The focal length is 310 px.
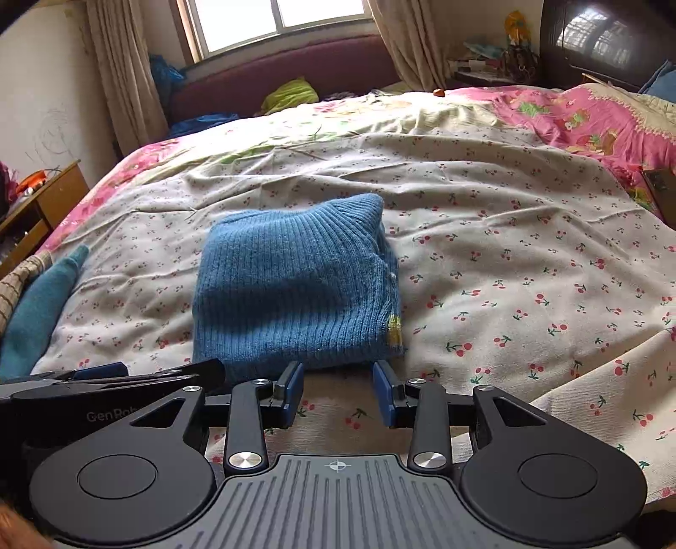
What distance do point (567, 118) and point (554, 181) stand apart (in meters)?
0.36

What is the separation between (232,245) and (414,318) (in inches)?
6.87

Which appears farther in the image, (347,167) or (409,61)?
(409,61)

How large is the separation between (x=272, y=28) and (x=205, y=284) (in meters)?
2.54

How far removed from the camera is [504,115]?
64.7 centimetres

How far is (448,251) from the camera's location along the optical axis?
1.013 ft

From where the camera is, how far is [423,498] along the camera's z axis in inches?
1.81

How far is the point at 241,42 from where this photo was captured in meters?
1.79

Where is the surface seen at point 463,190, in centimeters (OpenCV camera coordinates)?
(15.9, -12.8, 36.4)

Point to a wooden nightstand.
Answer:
(38,203)

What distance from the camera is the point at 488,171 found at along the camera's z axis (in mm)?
419

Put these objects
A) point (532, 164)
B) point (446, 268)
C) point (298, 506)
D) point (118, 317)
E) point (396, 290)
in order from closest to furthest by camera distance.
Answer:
point (298, 506), point (396, 290), point (446, 268), point (118, 317), point (532, 164)

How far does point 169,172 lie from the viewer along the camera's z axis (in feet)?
2.27

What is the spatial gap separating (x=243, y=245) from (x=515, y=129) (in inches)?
25.27

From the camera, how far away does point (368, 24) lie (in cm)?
161.2

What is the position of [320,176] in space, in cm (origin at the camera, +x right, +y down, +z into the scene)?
(-2.8, -18.0, 46.9)

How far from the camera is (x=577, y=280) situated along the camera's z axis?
0.763ft

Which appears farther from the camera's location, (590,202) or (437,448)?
(590,202)
